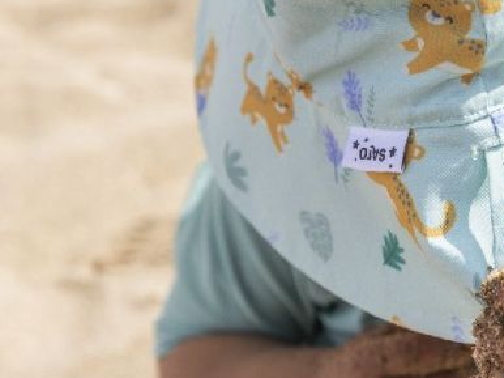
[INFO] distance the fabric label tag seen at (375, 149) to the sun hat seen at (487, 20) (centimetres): 7.6
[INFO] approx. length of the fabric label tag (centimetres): 2.5
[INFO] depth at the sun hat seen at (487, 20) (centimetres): 84.6
